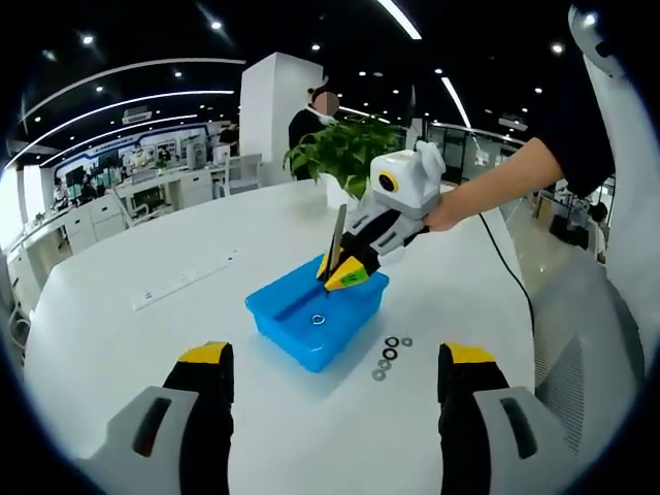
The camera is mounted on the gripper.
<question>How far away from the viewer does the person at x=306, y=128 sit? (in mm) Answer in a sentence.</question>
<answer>The camera is separated from the person at x=306, y=128 by 1464 millimeters.</answer>
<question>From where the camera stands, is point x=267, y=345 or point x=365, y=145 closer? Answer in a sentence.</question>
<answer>Of point x=267, y=345 and point x=365, y=145, the shallower in depth is point x=267, y=345.</answer>
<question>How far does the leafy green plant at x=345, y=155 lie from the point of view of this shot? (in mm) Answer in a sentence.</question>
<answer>The photo places the leafy green plant at x=345, y=155 at a depth of 617 millimeters.</answer>
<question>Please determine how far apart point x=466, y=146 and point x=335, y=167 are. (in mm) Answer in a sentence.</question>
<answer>Measured point to point, point x=466, y=146 and point x=335, y=167 are 5677 millimeters apart.</answer>
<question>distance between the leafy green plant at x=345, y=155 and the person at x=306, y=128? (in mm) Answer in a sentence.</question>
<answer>The direct distance between the leafy green plant at x=345, y=155 and the person at x=306, y=128 works out to 1081 millimeters.</answer>
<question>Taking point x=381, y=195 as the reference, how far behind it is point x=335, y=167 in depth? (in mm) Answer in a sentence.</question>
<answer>The distance from the camera to point x=335, y=167 exceeds that to point x=381, y=195 by 354 millimeters.</answer>
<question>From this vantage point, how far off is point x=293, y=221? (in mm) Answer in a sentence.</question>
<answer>Point x=293, y=221 appears at a camera distance of 650 millimeters.</answer>
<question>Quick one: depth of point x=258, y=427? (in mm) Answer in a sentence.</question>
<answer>The distance between the lens and point x=258, y=427 is 149 millimeters.</answer>
